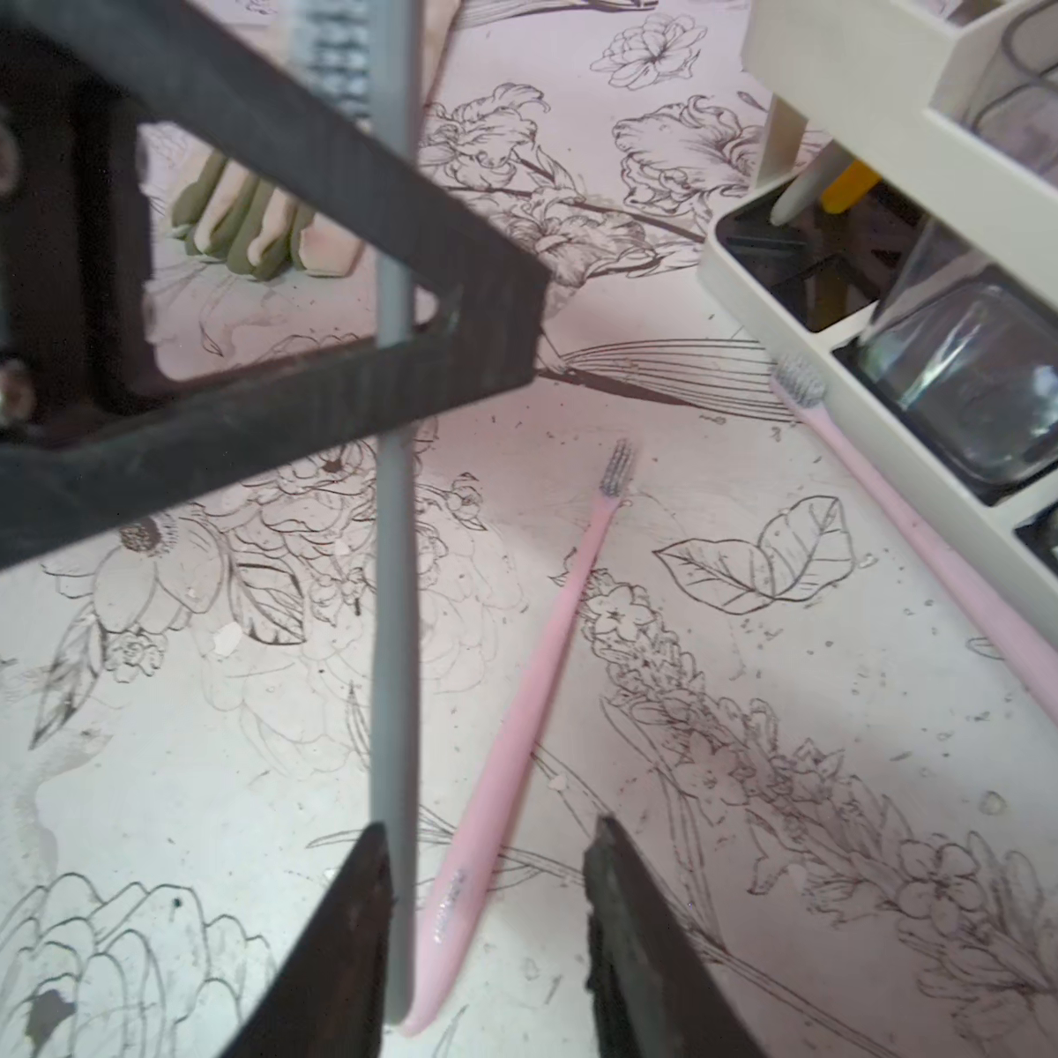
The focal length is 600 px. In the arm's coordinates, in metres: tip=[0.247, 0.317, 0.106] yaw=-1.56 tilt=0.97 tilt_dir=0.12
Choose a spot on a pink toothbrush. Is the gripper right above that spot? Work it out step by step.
Pink toothbrush: at (453, 909)
Spot straight below the gripper: (543, 862)
Error right in the image: about -0.026 m
Error up in the image: about -0.011 m
Image right, in the arm's axes = (cos(yaw), sin(yaw)) = (cos(-1.56), sin(-1.56)) = (0.011, -1.000)
Image up, in the arm's axes = (-sin(yaw), cos(yaw)) = (1.000, 0.011)
Move = error right * image right + error up * image up = -0.026 * (0.011, -1.000) + (-0.011) * (1.000, 0.011) = (-0.011, 0.026) m
Goal = tip + move = (0.247, 0.317) + (-0.011, 0.026) = (0.236, 0.343) m
Length of the move = sqrt((-0.011)^2 + 0.026^2) = 0.028 m
Lined up (within 0.02 m)? 0.028 >= 0.02, so no
